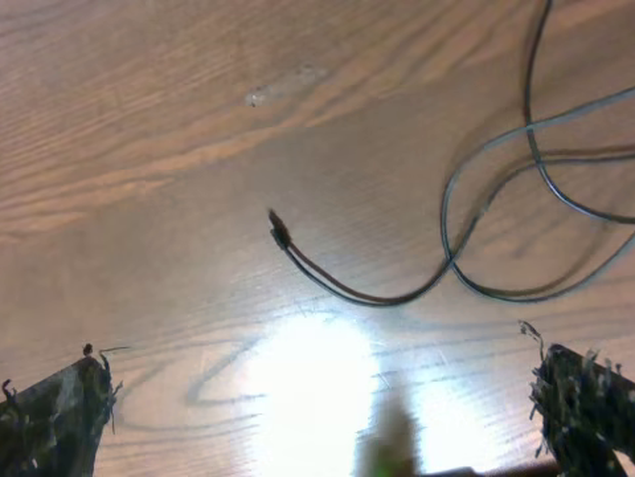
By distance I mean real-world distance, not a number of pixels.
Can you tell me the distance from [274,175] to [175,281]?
15.5 centimetres

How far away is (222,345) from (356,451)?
177 millimetres

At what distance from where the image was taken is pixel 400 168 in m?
0.406

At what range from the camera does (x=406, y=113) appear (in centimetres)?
39.9

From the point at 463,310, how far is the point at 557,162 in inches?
6.26

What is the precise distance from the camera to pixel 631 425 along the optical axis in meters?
0.068

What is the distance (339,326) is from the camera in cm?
43.2

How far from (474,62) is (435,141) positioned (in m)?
0.076

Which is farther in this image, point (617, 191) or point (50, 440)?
point (617, 191)

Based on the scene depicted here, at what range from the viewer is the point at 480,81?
15.24 inches

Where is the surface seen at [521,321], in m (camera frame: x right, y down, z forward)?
(0.192, 0.078, 0.406)

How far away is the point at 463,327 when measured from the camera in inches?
16.33

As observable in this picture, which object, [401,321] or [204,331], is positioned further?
[204,331]

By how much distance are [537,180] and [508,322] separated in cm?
13.4

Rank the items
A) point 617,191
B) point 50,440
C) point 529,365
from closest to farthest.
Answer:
point 50,440 < point 617,191 < point 529,365

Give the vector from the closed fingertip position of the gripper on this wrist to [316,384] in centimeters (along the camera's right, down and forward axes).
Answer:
(0.1, 11.6, 34.7)

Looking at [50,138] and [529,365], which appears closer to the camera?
[529,365]

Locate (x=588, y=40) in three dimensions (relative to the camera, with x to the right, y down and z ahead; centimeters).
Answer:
(23.4, -17.1, 37.1)

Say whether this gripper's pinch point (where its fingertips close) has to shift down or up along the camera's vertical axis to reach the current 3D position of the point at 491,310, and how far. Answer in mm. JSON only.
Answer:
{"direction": "down", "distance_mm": 34}

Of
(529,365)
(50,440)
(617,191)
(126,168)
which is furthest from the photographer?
(126,168)

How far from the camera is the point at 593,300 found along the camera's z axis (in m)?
0.395

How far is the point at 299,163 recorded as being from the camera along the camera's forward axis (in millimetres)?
419

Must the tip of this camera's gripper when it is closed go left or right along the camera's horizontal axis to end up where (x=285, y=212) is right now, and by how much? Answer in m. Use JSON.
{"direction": "left", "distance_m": 0.031}

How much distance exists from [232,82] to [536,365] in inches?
15.73

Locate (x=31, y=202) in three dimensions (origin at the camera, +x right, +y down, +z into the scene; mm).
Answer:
(-316, -40, 465)

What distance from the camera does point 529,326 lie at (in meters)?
0.406

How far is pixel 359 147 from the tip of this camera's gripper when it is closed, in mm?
339
